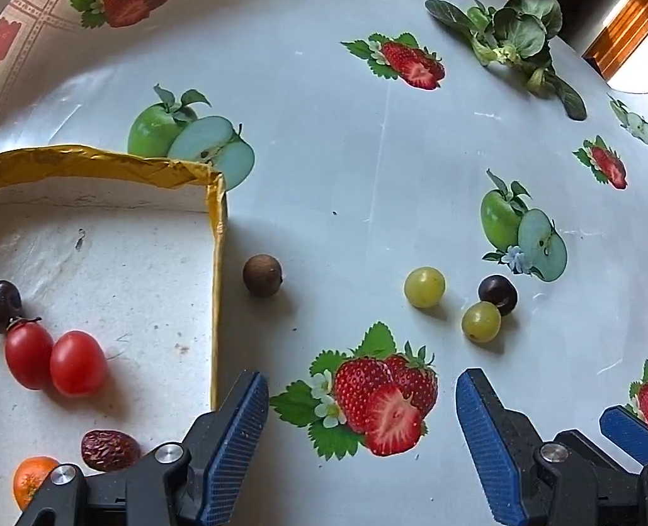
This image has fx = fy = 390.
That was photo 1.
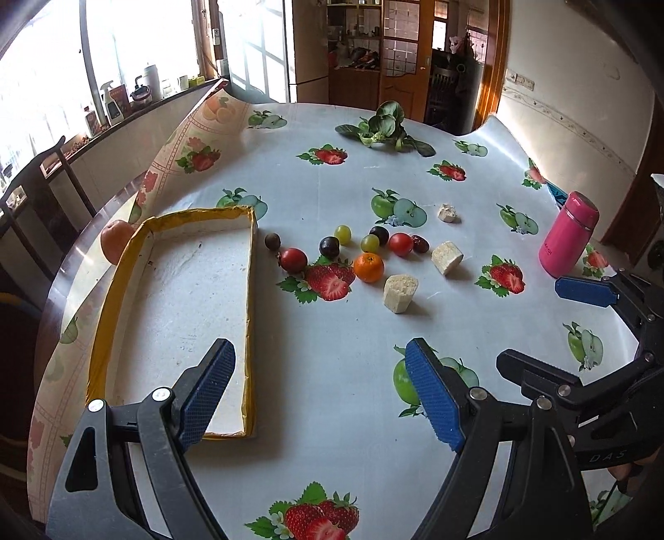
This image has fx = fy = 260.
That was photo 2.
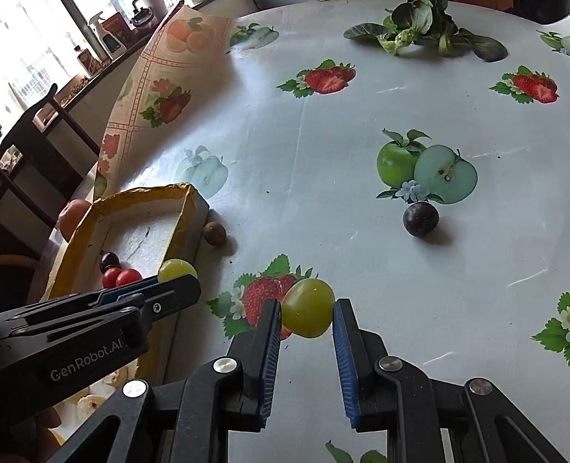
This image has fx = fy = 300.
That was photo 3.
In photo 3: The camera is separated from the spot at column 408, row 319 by 18.3 centimetres.
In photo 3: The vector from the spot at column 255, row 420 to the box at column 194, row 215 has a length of 24.3 centimetres.
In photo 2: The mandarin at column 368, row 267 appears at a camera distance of 28.6 centimetres.
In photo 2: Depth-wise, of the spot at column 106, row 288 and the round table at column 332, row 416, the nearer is the round table at column 332, row 416.
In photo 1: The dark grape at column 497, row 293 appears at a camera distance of 22.3 centimetres.
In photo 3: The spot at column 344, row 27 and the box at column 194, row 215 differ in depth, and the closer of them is the box at column 194, row 215.
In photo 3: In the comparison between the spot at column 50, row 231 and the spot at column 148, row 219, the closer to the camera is the spot at column 148, row 219.
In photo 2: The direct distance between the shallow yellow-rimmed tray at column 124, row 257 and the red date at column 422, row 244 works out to 40.5 centimetres.
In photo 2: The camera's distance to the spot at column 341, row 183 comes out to 40.6 centimetres.
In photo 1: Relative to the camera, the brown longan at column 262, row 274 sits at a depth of 19.5 centimetres.
